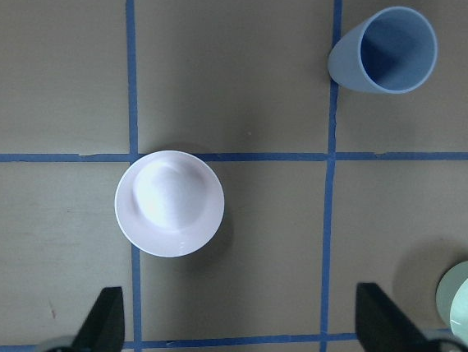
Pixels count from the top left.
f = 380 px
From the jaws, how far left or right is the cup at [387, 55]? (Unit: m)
right: 0.182

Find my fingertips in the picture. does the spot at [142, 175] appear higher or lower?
higher

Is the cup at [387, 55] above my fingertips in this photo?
yes

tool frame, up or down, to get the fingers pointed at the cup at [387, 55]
up

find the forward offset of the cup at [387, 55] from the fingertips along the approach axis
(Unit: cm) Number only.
27.5

